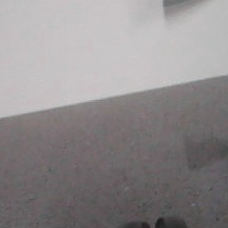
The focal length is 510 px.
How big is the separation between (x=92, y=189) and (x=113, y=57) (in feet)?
0.931

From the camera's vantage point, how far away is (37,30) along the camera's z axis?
0.646 meters

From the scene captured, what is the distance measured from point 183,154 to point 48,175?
12.0 centimetres

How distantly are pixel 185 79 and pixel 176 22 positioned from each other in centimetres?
7.8

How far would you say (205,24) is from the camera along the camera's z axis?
660mm

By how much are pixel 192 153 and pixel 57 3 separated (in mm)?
291

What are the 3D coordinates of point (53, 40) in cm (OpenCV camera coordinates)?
(-7.5, -9.1, 65.1)

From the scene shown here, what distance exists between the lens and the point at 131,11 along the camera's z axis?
64.7 cm

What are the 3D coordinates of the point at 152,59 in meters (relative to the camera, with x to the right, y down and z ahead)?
(0.051, -0.071, 0.669)

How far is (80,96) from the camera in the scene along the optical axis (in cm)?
67.3

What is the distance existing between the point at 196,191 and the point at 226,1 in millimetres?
350

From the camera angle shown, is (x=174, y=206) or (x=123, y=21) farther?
(x=123, y=21)

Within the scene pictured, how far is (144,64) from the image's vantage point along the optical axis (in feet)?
2.198

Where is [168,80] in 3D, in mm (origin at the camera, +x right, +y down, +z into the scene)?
(73, -45, 679)

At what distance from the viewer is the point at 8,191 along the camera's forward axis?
434mm

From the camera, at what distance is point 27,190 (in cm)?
43.0

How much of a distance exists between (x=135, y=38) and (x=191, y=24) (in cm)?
7.5

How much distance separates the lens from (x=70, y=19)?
2.114 ft

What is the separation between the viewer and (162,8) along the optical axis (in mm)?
649
